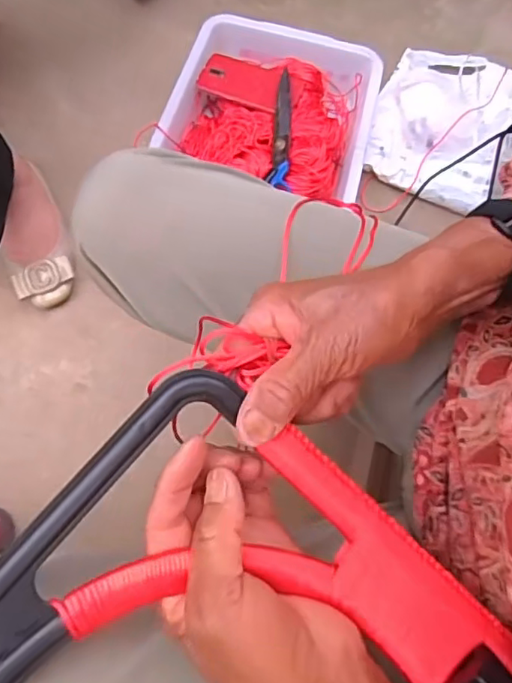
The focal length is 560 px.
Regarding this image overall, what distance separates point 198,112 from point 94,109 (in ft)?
0.68

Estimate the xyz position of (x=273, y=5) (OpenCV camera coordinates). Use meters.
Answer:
(0.035, -0.675, 1.026)

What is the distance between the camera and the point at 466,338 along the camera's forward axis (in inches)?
15.42

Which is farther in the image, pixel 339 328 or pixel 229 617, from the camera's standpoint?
pixel 339 328

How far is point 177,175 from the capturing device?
0.40 metres

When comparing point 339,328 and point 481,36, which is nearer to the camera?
point 339,328

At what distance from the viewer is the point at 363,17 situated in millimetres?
1034

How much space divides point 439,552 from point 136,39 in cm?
99.9

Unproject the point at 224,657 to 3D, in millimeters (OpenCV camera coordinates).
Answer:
(-13, 126, 263)

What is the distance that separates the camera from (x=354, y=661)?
279 mm

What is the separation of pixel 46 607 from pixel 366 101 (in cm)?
79.9

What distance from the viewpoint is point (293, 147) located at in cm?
79.3

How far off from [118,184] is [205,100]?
56.0cm

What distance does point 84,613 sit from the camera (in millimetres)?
279

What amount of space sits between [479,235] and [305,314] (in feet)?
0.37

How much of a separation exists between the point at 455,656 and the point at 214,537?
0.14 metres

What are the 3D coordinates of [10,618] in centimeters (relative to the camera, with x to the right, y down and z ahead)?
(-10.7, 11.6, 27.2)

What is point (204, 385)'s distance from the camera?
0.974 feet

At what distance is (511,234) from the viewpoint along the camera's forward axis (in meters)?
0.32

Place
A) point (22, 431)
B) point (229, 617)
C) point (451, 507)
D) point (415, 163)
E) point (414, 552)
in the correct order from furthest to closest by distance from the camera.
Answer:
point (415, 163) > point (22, 431) > point (451, 507) > point (414, 552) > point (229, 617)

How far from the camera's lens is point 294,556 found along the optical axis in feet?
0.99

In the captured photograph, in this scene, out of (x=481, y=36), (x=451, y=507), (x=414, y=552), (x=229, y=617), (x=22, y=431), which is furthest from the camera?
(x=481, y=36)

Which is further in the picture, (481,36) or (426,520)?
(481,36)
